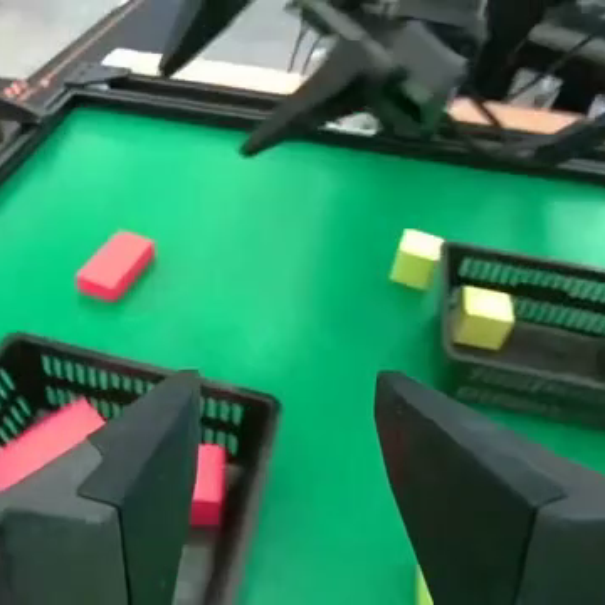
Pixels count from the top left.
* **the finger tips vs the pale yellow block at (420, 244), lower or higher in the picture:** lower
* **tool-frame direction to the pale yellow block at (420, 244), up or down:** down
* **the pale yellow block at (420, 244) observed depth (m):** 0.425
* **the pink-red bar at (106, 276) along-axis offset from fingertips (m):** 0.290
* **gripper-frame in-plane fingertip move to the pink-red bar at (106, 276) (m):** left 0.107; down 0.060
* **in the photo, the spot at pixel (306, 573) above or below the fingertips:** below
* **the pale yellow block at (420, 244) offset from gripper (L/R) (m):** right 0.133
